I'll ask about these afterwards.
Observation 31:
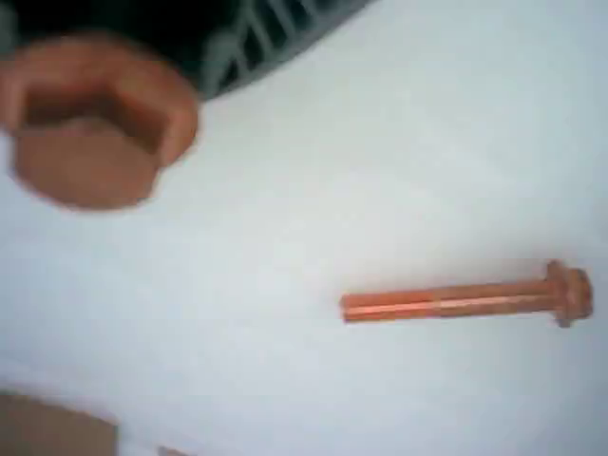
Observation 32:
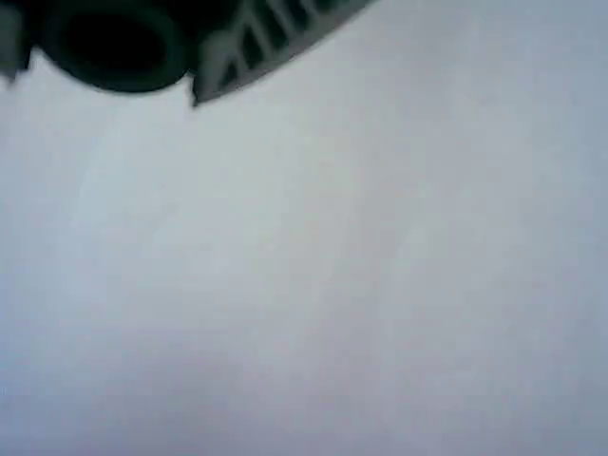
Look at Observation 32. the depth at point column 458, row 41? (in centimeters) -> 19.4
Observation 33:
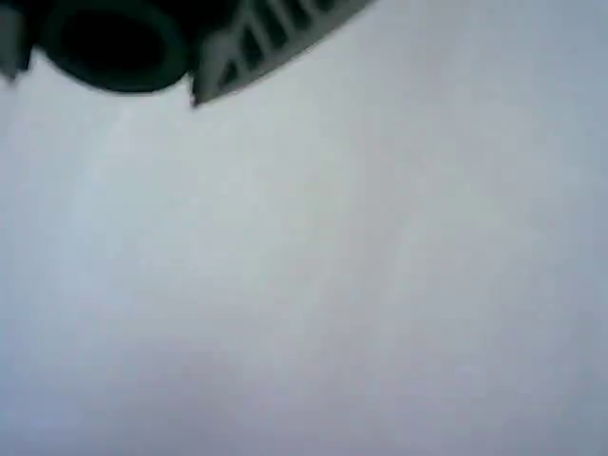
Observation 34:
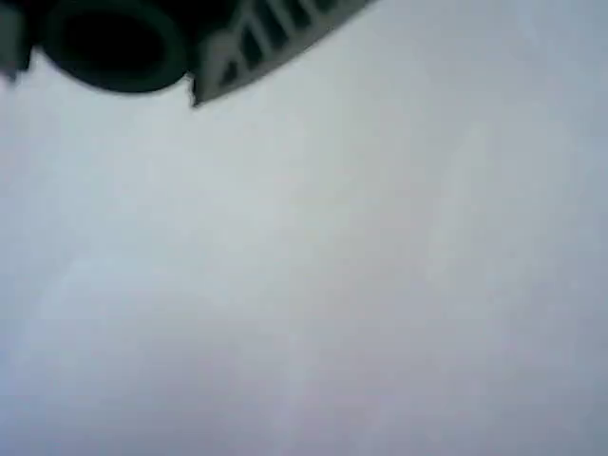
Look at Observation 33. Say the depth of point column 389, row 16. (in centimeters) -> 19.1
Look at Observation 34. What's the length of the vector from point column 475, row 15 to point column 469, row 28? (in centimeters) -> 0.6
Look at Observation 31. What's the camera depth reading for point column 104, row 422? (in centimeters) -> 19.8
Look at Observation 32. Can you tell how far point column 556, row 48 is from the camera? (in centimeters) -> 19.3
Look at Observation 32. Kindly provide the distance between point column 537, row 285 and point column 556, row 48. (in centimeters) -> 11.4
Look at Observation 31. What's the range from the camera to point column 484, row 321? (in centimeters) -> 21.9
